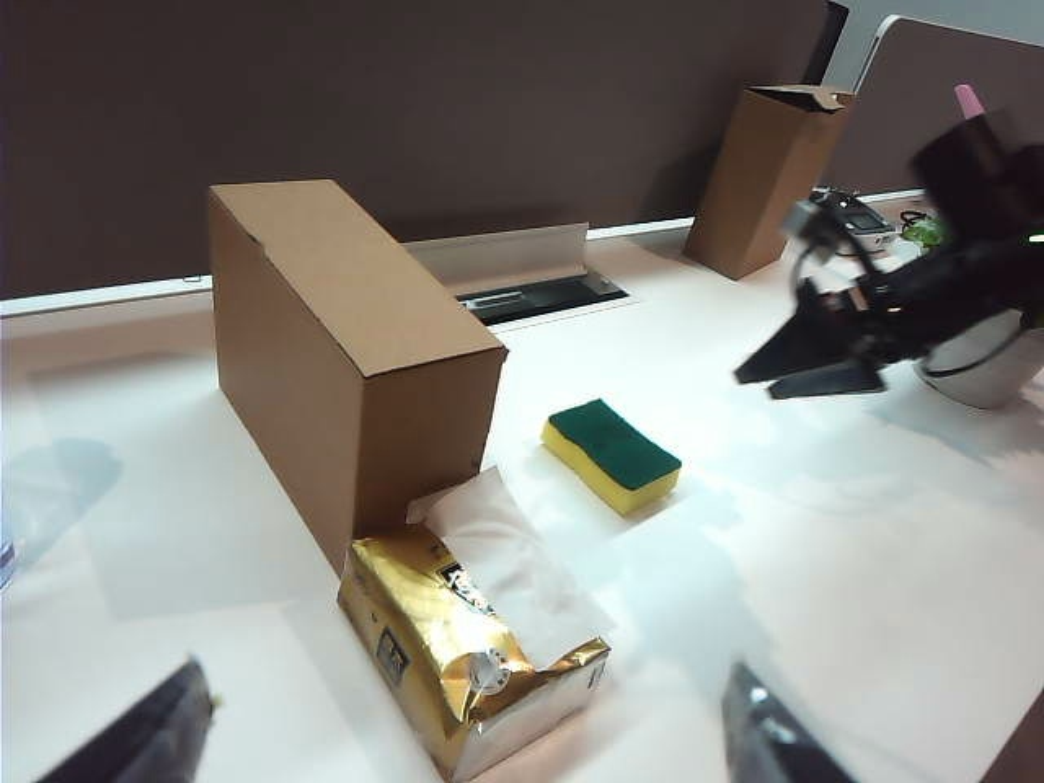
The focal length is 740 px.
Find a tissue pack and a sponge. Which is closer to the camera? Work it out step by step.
Tissue pack: pixel (459, 672), depth ≈ 38.1 cm
Sponge: pixel (628, 472), depth ≈ 59.5 cm
Comparison: 38.1 < 59.5
Closer: tissue pack
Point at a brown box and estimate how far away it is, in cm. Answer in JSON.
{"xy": [356, 374], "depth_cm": 38.2}
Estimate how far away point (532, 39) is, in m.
0.77
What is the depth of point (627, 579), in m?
0.54
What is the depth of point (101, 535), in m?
0.47
